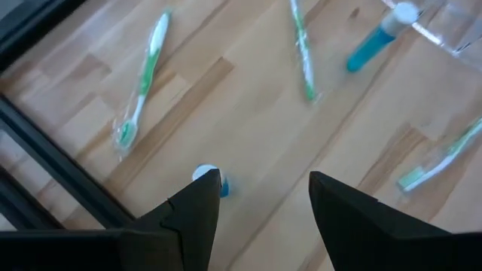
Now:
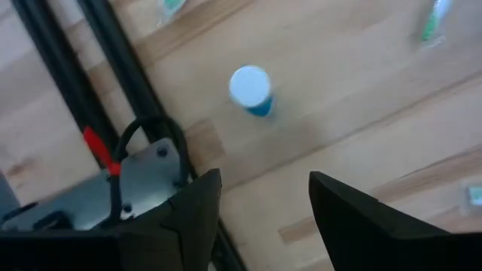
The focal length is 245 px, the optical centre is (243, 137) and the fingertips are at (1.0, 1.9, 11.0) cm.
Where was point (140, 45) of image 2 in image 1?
[108, 181]
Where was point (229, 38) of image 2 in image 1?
[179, 147]
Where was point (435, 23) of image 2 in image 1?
[311, 87]
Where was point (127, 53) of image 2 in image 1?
[99, 192]
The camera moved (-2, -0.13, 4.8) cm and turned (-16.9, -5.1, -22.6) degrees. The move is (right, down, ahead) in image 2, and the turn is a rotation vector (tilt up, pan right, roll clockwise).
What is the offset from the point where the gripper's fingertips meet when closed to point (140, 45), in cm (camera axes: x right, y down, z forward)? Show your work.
In image 1: (108, 181)
Lens distortion: small, but the point shifts too little to triangulate reliably
Depth by eye: about 22.3 cm
Right of the camera = (x - centre x) * depth / focal length = (140 - 243) * 22.3 / 245 = -9.4 cm
Down from the camera = (y - centre y) * depth / focal length = (45 - 137) * 22.3 / 245 = -8.4 cm
Offset = (right, down, depth) - fingertips = (-9.4, -8.4, 22.3) - (1.0, 1.9, 11.0) = (-10.4, -10.3, 11.3) cm
Between the fingers? no
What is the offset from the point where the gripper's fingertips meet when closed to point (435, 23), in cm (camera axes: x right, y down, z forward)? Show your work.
In image 1: (311, 87)
Lens distortion: small
Without the rotation = (311, 87) rotated by (16.9, 5.1, 22.6) degrees = (374, 44)
Disparity in x = 374 - 435 = -61 px
Pixels from centre = 374 - 243 = 131 px
Depth = (focal length * move right - pixels from centre * move ahead) / disparity = (245 * (-2) - 131 * 4.8) / (-61) = (-490 - 628.8) / (-61) = -1118.8 / (-61) = 18.3 cm
Right of the camera: about 14.6 cm
Down from the camera: about -8.7 cm
Offset = (right, down, depth) - fingertips = (14.6, -8.7, 18.3) - (1.0, 1.9, 11.0) = (13.6, -10.6, 7.3) cm
Between the fingers? no
